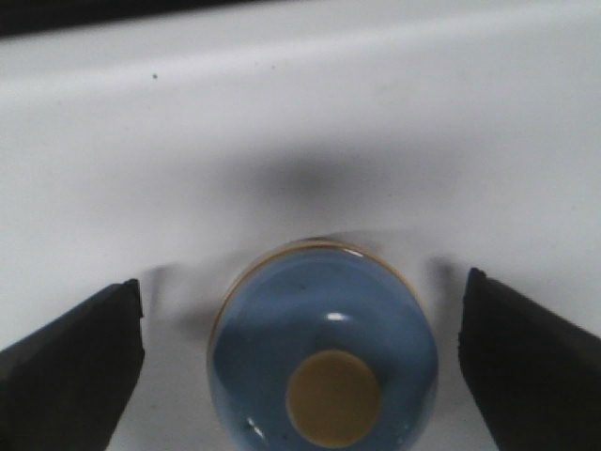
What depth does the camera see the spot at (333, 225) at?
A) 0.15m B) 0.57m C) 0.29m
A)
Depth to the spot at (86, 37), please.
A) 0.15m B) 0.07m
A)
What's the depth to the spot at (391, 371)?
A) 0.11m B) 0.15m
A)
